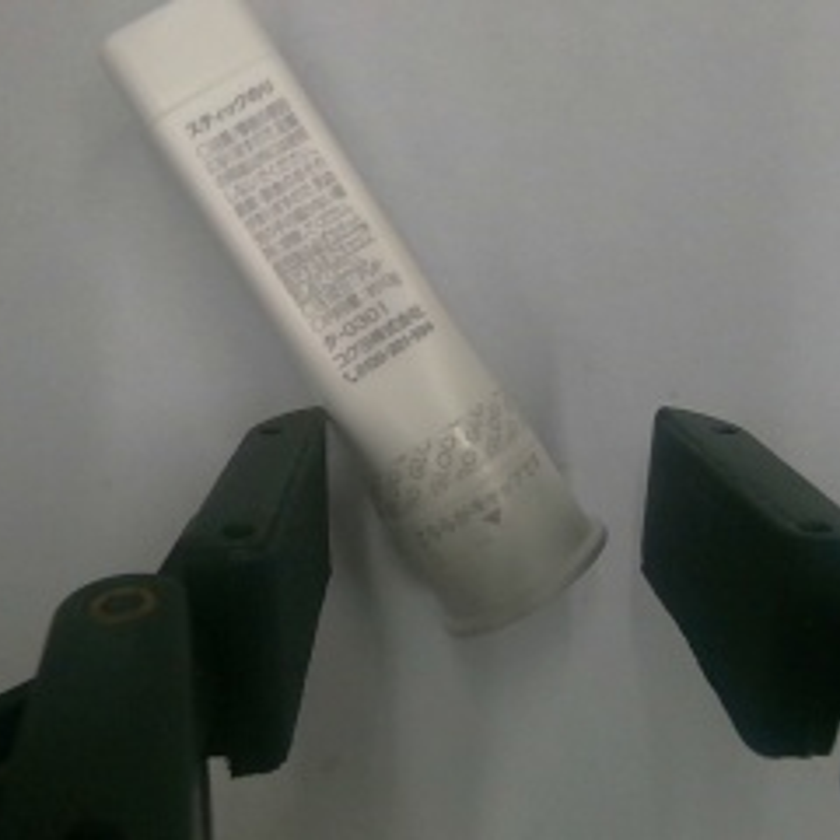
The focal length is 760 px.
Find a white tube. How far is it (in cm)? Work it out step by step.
Pixel: (348, 316)
Endpoints: (291, 340), (414, 266)
Span in the image = sqrt((414 - 291)^2 + (340 - 266)^2) = 144 px
True span: about 1.8 cm
Depth = focal length * true span / span in the image = 760 * 1.8 / 144 = 9.5 cm
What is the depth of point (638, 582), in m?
0.127
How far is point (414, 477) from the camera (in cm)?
9.7
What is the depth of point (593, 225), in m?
0.123
